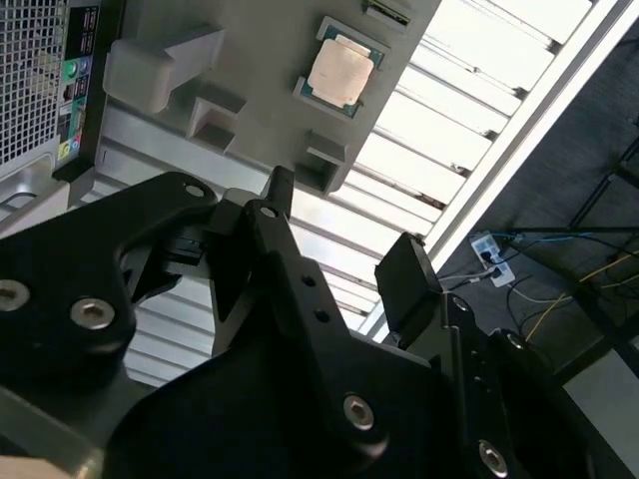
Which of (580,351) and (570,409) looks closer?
(570,409)

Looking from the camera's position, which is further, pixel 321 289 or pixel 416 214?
pixel 416 214

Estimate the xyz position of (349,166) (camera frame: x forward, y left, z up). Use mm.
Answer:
(365, -29, 66)

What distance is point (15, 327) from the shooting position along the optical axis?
5.5 cm

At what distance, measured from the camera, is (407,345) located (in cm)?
12.0

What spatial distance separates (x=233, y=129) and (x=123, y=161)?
117 mm

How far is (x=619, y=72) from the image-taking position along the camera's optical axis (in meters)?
1.07

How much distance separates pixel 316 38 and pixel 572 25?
0.655 ft

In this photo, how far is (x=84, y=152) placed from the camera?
35.4 centimetres

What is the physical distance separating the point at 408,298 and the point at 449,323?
2.4cm

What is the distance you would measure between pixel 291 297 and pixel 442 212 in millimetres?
343

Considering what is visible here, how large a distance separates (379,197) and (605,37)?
21.8cm

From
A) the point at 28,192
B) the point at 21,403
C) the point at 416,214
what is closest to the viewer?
the point at 21,403

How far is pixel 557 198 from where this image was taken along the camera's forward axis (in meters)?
1.28

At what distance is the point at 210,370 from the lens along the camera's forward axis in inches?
2.63

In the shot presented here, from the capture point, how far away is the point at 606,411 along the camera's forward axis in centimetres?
149.4

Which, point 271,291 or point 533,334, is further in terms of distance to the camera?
point 533,334

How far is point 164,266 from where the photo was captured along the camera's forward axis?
0.332ft

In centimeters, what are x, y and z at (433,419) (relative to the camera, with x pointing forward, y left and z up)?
(7.6, -2.2, -3.5)

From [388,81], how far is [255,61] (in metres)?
0.11

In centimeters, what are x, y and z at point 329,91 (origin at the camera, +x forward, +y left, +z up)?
(31.6, -1.0, 11.7)

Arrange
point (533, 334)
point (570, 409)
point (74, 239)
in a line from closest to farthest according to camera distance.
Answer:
point (74, 239) → point (570, 409) → point (533, 334)

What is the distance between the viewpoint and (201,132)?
0.33 metres
